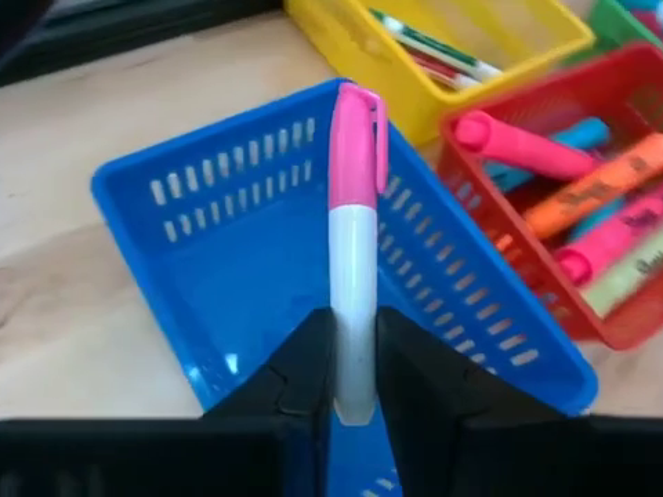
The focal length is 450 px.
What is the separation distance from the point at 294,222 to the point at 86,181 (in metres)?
0.101

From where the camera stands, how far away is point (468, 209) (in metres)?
0.194

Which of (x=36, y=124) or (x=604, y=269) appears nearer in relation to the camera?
(x=604, y=269)

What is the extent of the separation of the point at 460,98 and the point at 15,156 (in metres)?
0.207

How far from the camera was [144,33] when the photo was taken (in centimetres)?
24.6

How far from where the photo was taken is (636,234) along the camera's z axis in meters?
0.209

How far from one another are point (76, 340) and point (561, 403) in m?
0.182

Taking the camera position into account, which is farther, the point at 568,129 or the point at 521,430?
the point at 568,129

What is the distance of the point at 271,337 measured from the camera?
0.190 metres

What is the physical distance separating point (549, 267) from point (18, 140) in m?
0.243

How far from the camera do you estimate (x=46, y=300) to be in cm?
18.1

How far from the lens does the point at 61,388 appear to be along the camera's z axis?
168 millimetres

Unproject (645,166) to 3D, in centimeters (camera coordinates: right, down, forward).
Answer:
(15.9, -4.2, 23.0)

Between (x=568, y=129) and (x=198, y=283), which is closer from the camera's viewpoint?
(x=198, y=283)

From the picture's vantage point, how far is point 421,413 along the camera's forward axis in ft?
0.241

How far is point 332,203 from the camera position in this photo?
0.374 ft

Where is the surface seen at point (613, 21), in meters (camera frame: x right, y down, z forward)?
(0.159, -0.129, 0.257)

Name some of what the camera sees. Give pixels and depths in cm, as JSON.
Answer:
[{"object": "pink cap", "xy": [354, 152], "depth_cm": 11.5}]
